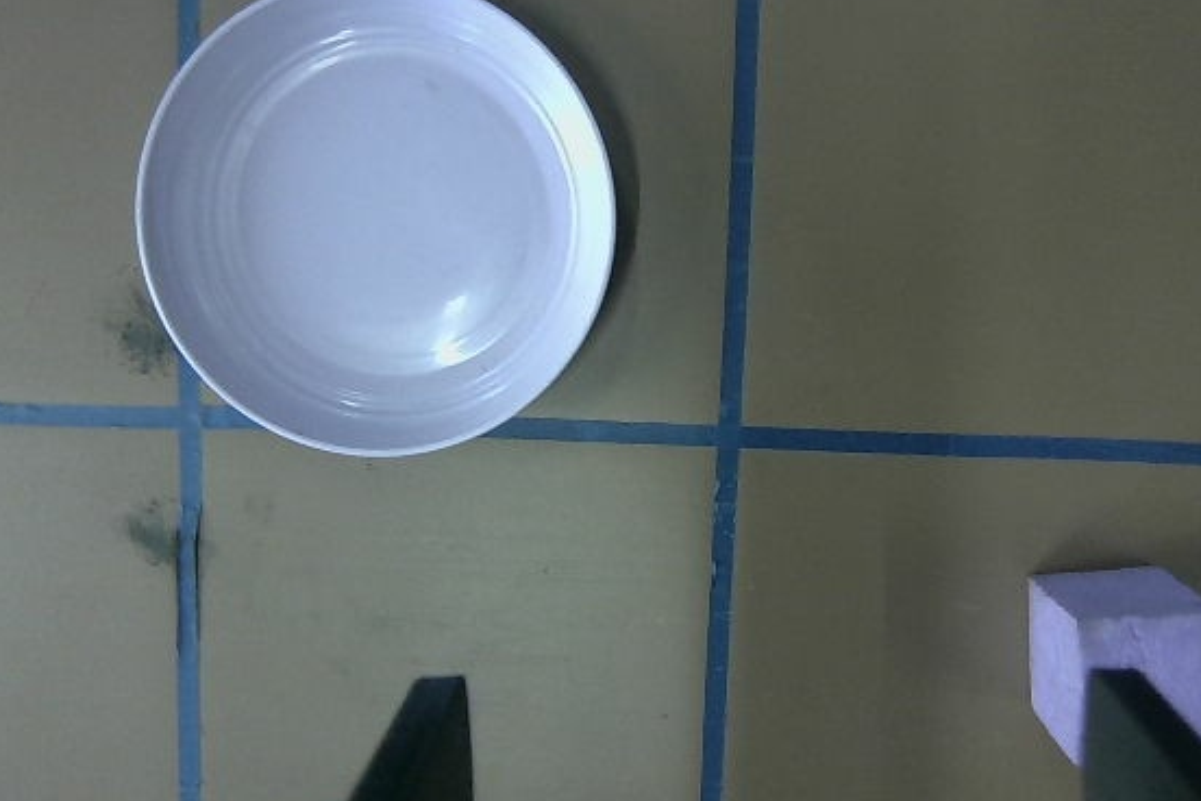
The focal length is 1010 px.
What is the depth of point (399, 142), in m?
0.438
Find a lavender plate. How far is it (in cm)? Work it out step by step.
Pixel: (379, 212)
Opposite edges: (135, 214), (614, 214)
Size in the image = 614 - 135 = 479 px
Actual size: about 19.9 cm
Distance = focal length * actual size / size in the image = 1010 * 19.9 / 479 = 42.0 cm
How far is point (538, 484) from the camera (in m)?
0.453
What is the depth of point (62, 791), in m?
0.469
